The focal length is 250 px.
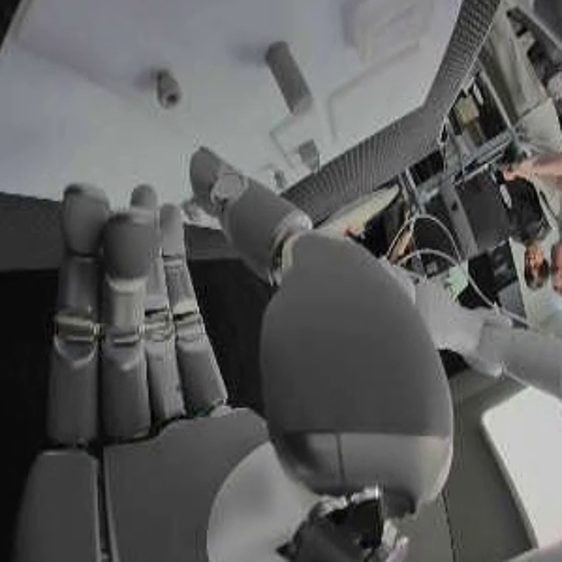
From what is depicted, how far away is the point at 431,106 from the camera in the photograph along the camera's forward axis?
366mm

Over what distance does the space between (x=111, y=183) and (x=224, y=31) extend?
0.140 metres

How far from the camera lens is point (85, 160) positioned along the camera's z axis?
5.41 inches

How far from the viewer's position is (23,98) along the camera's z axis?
2.81 inches

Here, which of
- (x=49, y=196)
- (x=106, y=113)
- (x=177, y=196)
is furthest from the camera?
(x=177, y=196)

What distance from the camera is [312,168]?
1.046ft

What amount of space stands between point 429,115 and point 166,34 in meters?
0.480

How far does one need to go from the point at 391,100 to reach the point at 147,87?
0.975 feet

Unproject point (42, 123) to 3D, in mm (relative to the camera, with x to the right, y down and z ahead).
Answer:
(-136, -75, 91)

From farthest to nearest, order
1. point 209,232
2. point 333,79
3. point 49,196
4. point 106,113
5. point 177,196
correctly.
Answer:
point 209,232 → point 177,196 → point 333,79 → point 49,196 → point 106,113

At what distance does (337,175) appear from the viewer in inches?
18.54

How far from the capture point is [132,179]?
0.188 m

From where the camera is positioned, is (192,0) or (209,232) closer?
(192,0)

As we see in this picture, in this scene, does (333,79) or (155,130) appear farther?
(333,79)

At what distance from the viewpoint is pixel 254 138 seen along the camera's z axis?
0.234 m

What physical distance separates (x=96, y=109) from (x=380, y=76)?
0.862 feet

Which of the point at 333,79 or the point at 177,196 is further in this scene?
the point at 177,196

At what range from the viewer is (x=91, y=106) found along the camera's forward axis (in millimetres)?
106

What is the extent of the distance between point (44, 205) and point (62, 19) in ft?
0.508

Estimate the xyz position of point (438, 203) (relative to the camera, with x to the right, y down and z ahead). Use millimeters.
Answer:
(866, -315, 1224)

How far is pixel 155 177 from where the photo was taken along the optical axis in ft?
0.670

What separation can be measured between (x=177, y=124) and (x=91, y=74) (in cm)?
7.8

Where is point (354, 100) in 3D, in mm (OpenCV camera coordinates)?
(87, -157, 250)
